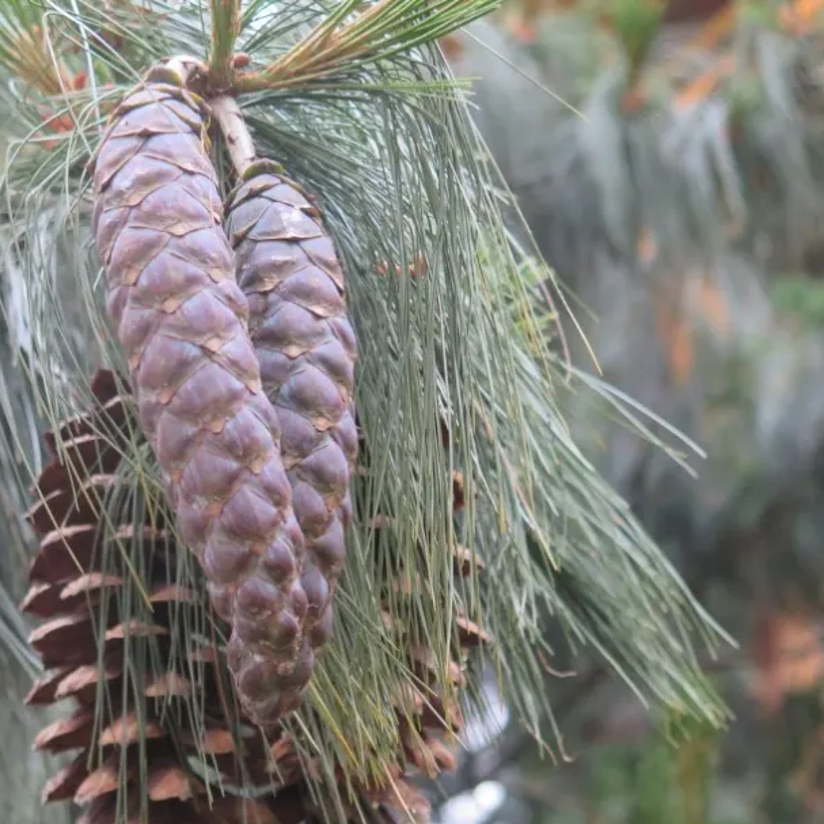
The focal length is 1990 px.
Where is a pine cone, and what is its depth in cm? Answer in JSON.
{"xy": [202, 383], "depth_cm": 50.8}
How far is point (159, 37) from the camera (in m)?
0.657
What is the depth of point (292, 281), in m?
0.548
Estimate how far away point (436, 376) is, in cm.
59.0
